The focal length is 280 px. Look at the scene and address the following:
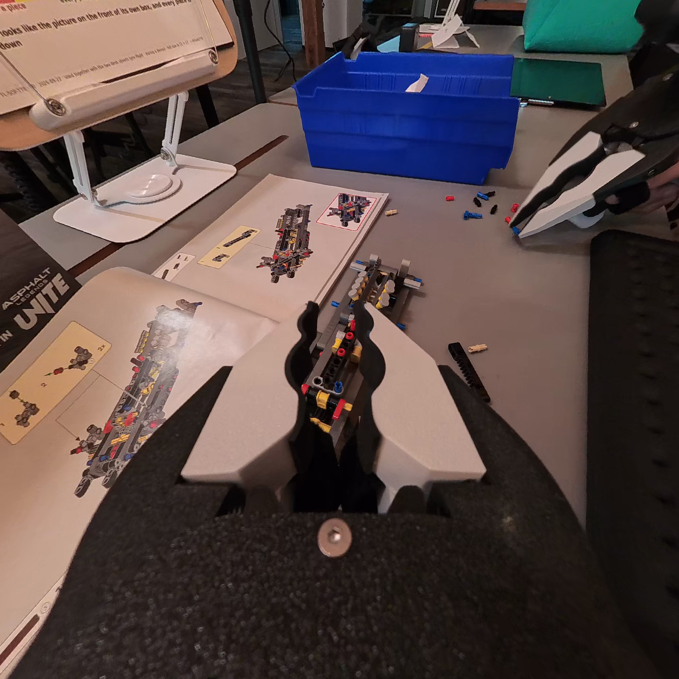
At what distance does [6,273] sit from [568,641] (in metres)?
0.376

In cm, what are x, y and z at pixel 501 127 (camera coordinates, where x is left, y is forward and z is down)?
(-19.5, 34.3, -25.5)

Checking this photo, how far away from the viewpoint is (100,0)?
266mm

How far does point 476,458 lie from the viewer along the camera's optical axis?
6.7cm

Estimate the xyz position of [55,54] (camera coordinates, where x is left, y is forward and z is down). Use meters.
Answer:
(0.246, 0.247, -0.247)

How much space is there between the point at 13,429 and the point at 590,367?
1.454ft

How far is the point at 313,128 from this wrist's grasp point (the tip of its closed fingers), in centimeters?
38.9

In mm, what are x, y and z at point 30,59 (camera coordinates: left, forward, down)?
(256, 236, -232)

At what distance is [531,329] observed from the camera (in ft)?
0.838

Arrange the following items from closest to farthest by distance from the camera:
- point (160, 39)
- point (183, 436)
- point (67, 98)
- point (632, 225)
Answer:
point (183, 436)
point (67, 98)
point (160, 39)
point (632, 225)

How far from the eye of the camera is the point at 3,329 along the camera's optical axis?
0.239 metres

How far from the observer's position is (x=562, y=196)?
0.920 ft

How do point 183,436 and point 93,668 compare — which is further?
point 183,436

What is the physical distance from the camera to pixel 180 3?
1.042ft

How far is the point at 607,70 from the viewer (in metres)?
0.741

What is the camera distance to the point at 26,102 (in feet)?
0.776

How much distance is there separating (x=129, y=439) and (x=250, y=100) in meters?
3.697

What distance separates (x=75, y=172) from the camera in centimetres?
34.3

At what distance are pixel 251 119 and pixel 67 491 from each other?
70.1 centimetres

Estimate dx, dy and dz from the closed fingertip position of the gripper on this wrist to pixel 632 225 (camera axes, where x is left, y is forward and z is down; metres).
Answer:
(-0.348, 0.186, -0.121)

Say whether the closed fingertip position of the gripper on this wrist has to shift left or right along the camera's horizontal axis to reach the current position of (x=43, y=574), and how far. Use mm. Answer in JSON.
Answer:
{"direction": "left", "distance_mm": 169}

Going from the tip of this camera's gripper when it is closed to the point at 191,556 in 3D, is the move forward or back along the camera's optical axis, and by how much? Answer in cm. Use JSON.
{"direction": "back", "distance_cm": 10.6}

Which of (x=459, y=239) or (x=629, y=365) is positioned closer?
(x=629, y=365)

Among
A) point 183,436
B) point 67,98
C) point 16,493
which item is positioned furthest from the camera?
point 67,98

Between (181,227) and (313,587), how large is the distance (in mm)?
426

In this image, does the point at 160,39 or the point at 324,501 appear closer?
the point at 324,501

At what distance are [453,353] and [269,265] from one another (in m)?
0.209
